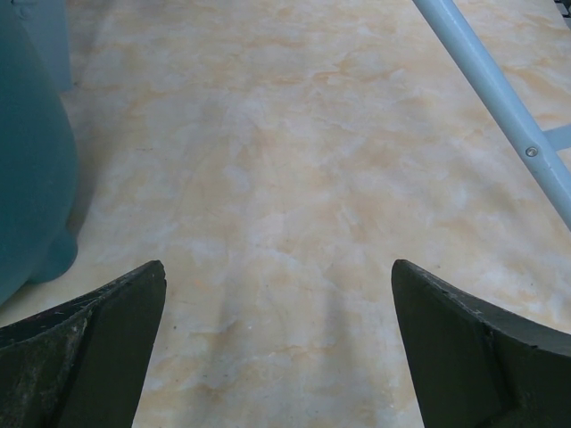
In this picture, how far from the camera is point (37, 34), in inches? 10.2 in
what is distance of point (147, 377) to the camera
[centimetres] 19.6 cm
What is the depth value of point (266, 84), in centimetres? 32.1 cm
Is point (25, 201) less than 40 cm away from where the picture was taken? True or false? true
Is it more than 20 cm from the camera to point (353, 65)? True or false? true
